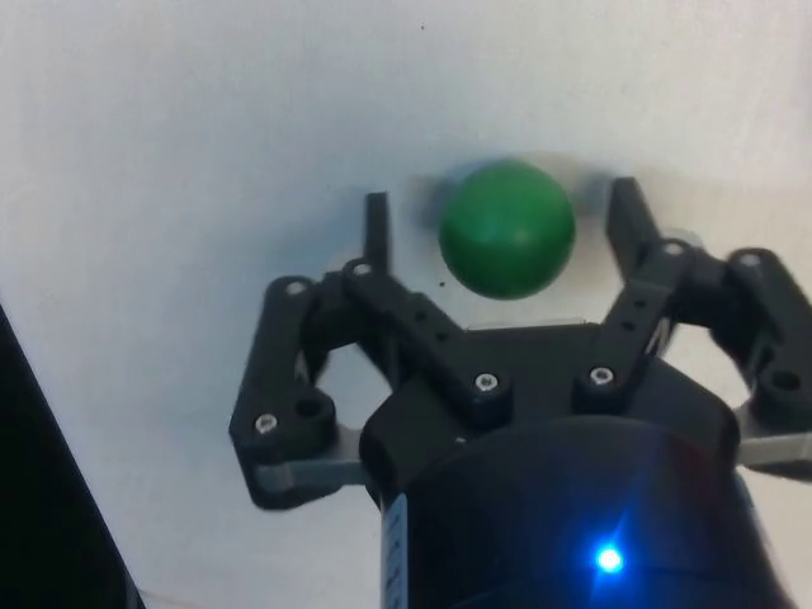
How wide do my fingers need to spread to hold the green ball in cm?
4.2 cm
